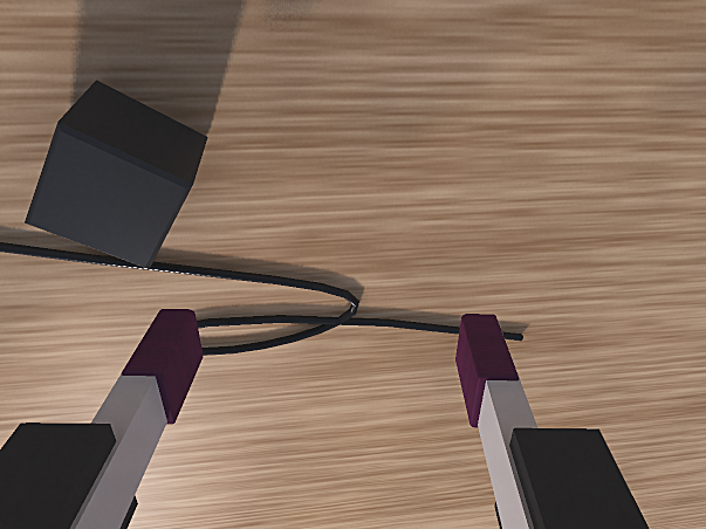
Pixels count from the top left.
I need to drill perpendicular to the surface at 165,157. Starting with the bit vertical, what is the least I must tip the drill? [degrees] 90
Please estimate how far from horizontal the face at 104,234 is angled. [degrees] 0
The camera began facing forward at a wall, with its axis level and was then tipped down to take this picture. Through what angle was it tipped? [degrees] 52
